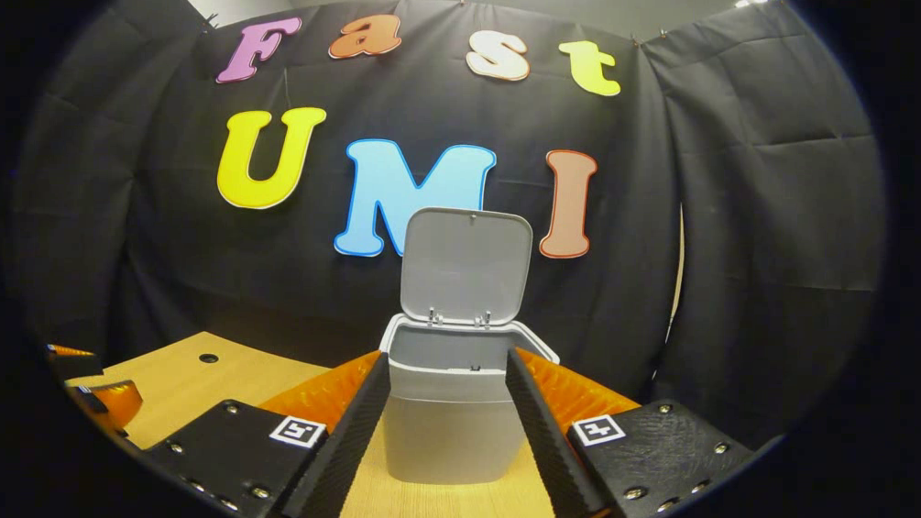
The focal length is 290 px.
Question: For my lab report, what is the width of the lid? Answer in a sentence.
Answer: Side to side, the width of the lid is about 19.0 cm.

Question: Work out how far the lid is from the camera's viewpoint. Answer in a sentence.
Answer: From the look of it, the lid is 42.3 cm from the camera.

